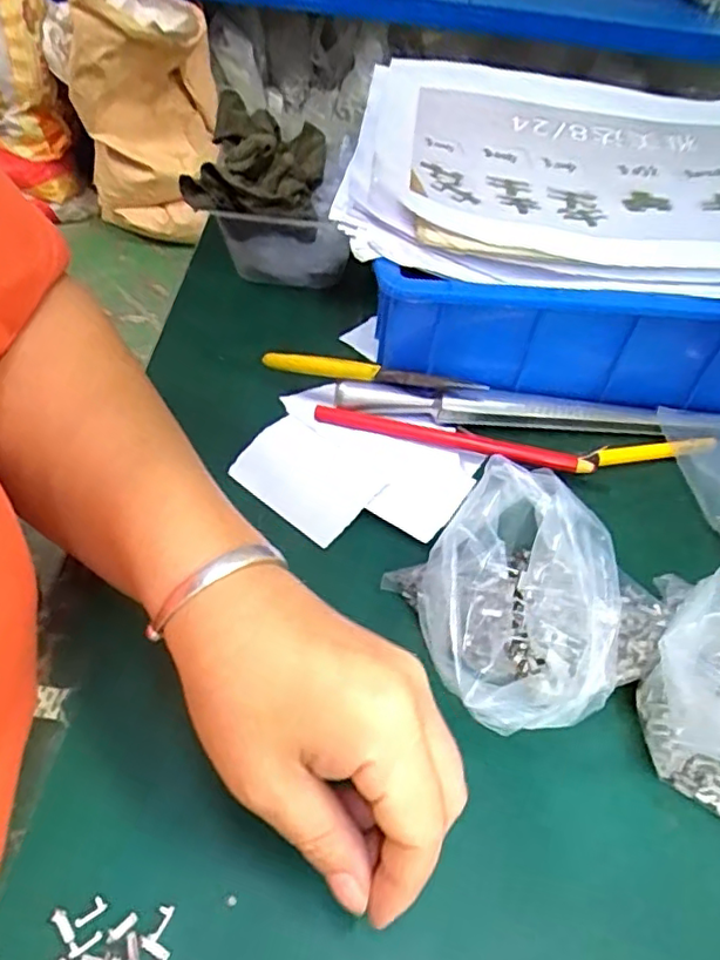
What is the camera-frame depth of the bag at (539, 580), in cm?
29.3
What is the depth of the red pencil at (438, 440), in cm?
37.6
